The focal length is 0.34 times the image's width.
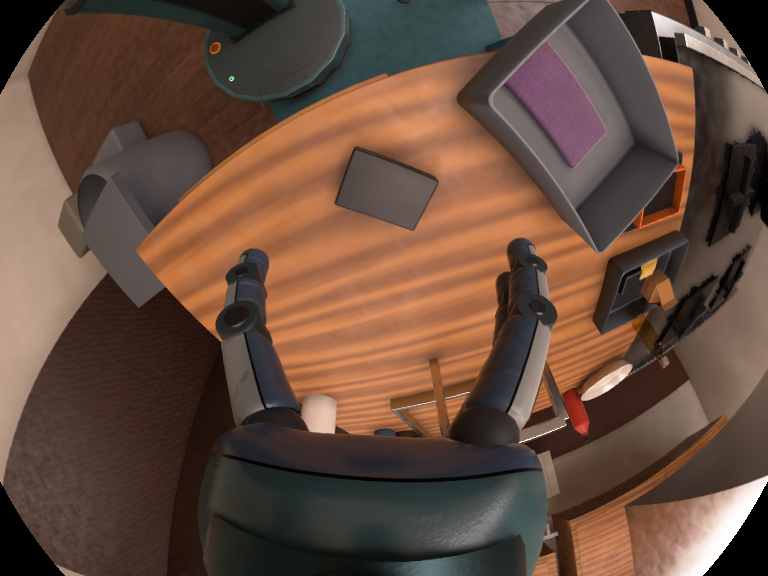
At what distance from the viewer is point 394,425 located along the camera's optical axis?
0.729 metres

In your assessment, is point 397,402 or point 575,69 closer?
point 575,69

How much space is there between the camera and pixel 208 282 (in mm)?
338

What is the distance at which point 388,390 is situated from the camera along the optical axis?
22.05 inches

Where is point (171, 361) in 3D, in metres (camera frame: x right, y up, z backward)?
(-1.430, -0.495, -1.282)

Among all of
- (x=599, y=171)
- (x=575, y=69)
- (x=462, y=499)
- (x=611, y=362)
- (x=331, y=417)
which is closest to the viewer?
(x=462, y=499)

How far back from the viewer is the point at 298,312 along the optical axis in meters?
0.384

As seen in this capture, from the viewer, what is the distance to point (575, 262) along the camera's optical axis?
1.098 feet

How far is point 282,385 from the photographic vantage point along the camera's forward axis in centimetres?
6.3

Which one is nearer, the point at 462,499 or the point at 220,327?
the point at 462,499

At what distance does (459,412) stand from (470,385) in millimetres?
533

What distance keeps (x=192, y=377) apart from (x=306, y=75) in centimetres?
189.7

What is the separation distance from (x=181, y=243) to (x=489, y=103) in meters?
0.400

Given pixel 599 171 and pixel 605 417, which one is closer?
pixel 599 171

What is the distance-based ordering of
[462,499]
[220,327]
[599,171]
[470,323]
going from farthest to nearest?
[470,323] → [599,171] → [220,327] → [462,499]

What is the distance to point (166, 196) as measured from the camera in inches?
28.33

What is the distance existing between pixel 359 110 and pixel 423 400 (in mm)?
567

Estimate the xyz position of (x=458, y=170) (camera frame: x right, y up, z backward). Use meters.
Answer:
(0.080, 0.126, -0.251)

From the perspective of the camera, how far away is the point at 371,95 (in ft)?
0.652

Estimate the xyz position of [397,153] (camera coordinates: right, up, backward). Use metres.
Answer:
(0.014, 0.137, -0.239)

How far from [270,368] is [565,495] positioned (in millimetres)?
2837

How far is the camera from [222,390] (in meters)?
1.387

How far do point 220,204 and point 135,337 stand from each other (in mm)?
1617
